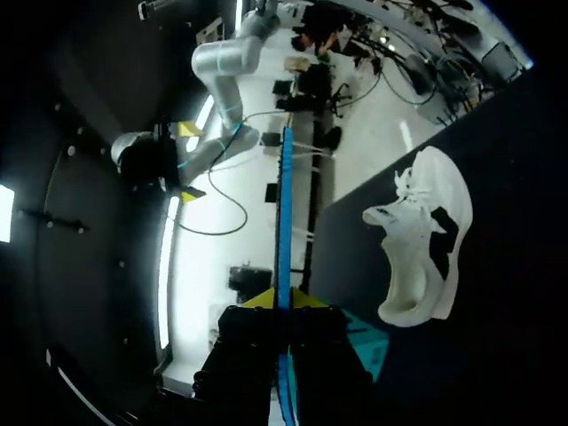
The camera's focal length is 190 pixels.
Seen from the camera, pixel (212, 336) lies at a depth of 8.8 feet.
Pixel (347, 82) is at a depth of 7.8 feet.
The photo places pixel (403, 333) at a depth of 0.9 feet.
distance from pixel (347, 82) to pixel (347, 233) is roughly 9.8 feet
